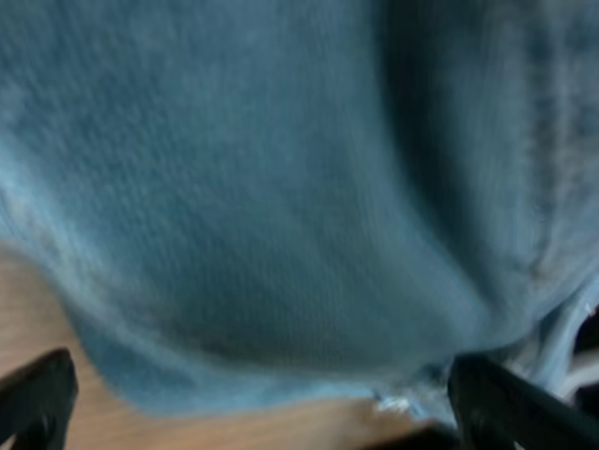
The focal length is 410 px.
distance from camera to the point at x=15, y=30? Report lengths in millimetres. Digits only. 58
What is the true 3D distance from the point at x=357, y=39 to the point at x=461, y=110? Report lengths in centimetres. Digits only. 3.9
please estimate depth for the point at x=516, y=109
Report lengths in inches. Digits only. 4.6
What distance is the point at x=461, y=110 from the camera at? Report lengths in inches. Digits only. 4.2
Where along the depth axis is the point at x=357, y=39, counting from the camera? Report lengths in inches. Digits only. 3.2
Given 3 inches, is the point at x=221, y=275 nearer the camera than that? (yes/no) no
